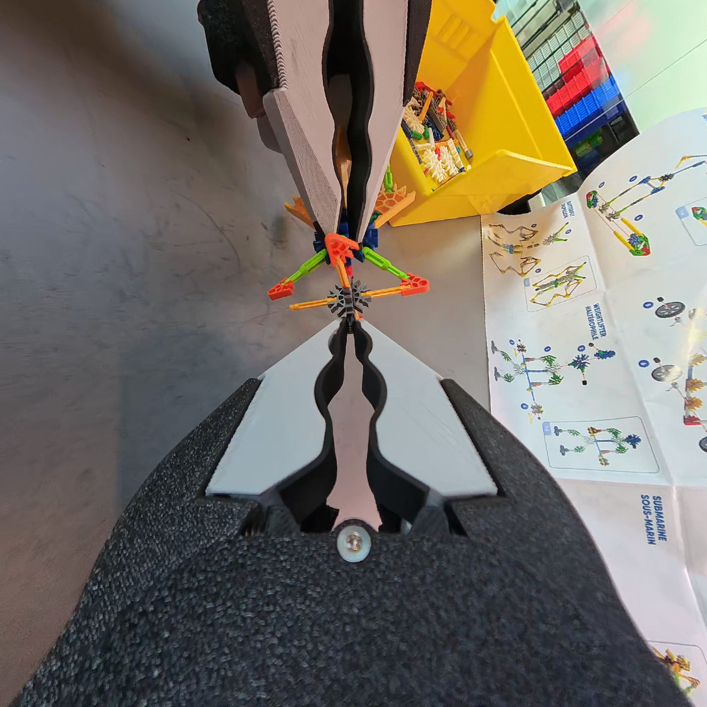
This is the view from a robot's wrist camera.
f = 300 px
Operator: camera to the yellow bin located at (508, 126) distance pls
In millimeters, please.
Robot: Roughly 396 millimeters.
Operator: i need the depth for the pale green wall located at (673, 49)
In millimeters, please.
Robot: Roughly 2803 millimeters.
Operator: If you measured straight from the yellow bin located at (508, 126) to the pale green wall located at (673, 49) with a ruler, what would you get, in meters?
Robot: Roughly 4.509 meters.
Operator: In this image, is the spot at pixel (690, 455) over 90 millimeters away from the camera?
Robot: Yes.
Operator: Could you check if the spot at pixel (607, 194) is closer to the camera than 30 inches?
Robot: Yes.
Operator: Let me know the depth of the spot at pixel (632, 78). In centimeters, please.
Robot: Roughly 303.1 centimeters.
